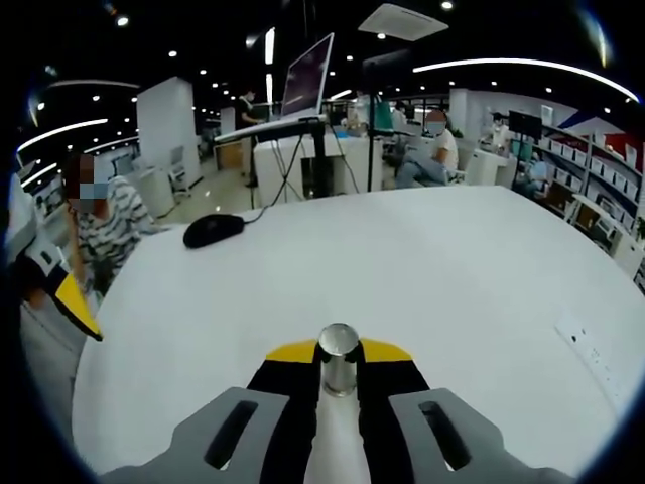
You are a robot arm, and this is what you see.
Question: The surface at (454, 197) — depth?
Options: 0.997 meters | 0.474 meters
Answer: 0.474 meters

Question: how far is the surface at (279, 307) from the surface at (435, 92) in real life
Options: 3.047 meters | 14.270 meters | 6.594 meters | 30.881 meters
Answer: 6.594 meters

Question: I want to know how far the surface at (308, 221) is from the camera.
Options: 0.176 meters | 1.519 meters | 0.361 meters | 0.741 meters
Answer: 0.361 meters

Question: please estimate depth for the surface at (285, 196)
Options: 1.913 meters | 0.895 meters
Answer: 1.913 meters

Question: which one is more distant the surface at (243, 360) or the surface at (435, 92)
Options: the surface at (243, 360) | the surface at (435, 92)
Answer: the surface at (435, 92)

Question: Between the surface at (279, 307) and the surface at (431, 245), which is at greater depth?
Options: the surface at (431, 245) | the surface at (279, 307)
Answer: the surface at (431, 245)

